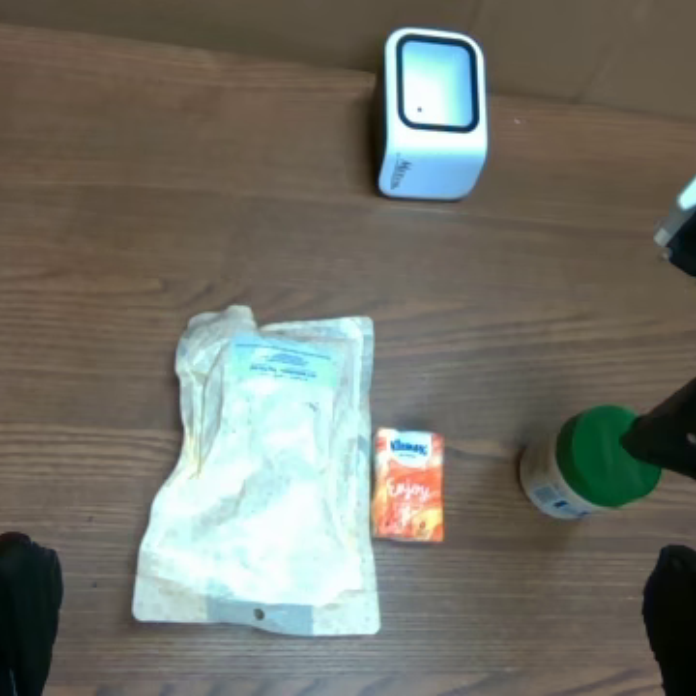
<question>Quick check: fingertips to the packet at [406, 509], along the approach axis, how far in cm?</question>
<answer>26.8 cm</answer>
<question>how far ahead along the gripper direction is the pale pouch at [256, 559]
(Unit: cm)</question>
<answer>23.1 cm</answer>
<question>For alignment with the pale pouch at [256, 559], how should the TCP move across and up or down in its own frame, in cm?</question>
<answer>Left 5.8 cm / down 22.6 cm</answer>
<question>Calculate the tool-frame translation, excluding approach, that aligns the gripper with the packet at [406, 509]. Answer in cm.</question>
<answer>Right 4.1 cm / down 21.6 cm</answer>
